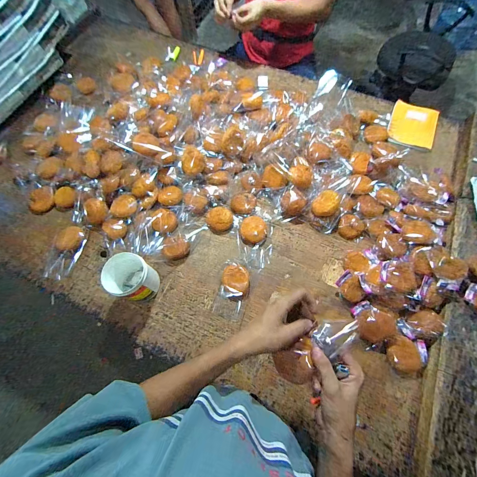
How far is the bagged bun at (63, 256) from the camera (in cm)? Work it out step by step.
Edges: (77, 225), (52, 279)
Actual span ≈ 18.5 cm
Apparent span = √((77 − 52)² + (279 − 225)²) = 60 px
Focal length ≈ 240 px
Depth = focal length × actual span ÷ apparent span = 240 × 18.5 ÷ 60 = 74.0 cm
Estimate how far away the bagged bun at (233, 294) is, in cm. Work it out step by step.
Edges: (240, 264), (225, 318)
Actual span ≈ 16.0 cm
Apparent span = √((240 − 225)² + (318 − 264)²) = 56 px
Depth = focal length × actual span ÷ apparent span = 240 × 16.0 ÷ 56 = 68.6 cm
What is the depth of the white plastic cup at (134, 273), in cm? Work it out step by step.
Edges: (100, 276), (159, 276)
Actual span ≈ 16.4 cm
Apparent span = 159 − 100 = 59 px
Depth = focal length × actual span ÷ apparent span = 240 × 16.4 ÷ 59 = 66.7 cm
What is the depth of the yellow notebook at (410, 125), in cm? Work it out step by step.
Edges: (389, 120), (435, 132)
Actual span ≈ 18.4 cm
Apparent span = √((435 − 389)² + (132 − 120)²) = 48 px
Depth = focal length × actual span ÷ apparent span = 240 × 18.4 ÷ 48 = 92.0 cm
